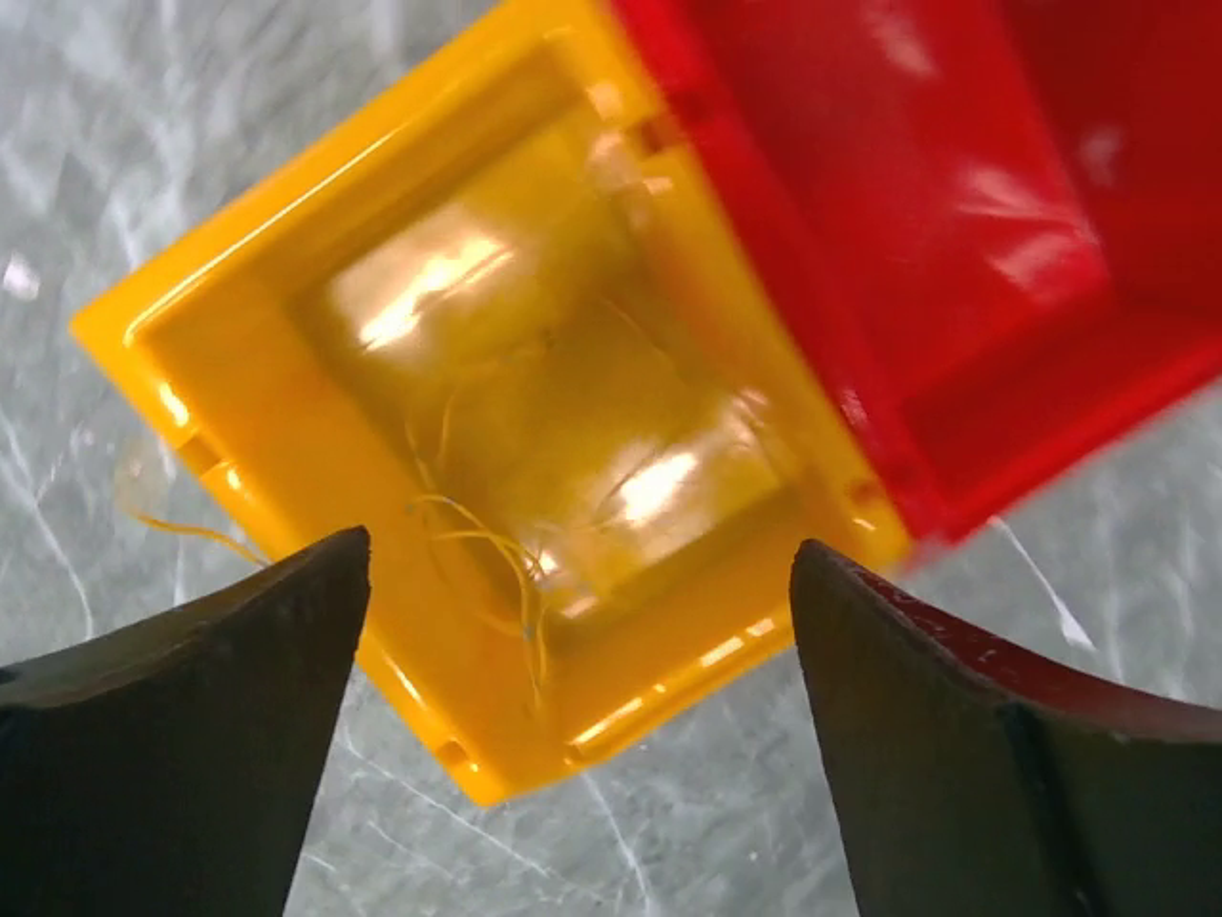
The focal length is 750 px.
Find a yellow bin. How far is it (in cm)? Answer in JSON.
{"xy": [482, 335], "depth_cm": 22.6}
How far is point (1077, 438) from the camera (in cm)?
20.2
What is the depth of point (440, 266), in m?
0.219
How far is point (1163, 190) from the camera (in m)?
0.199
